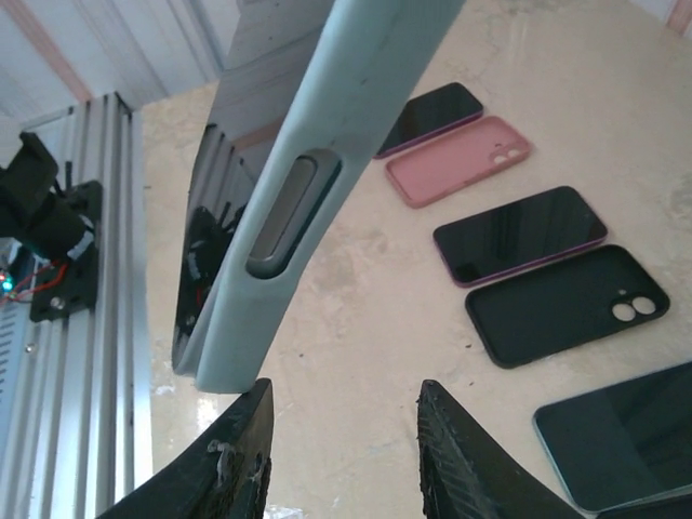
For my depth test, please say which of point (35, 357) and point (659, 356) is the farther object.
Answer: Point (35, 357).
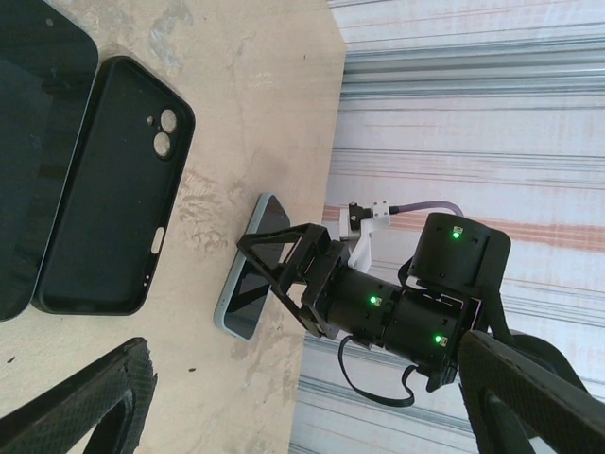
For my depth test, please say which of point (335, 19) and point (401, 340) is the farther object.
Answer: Point (335, 19).
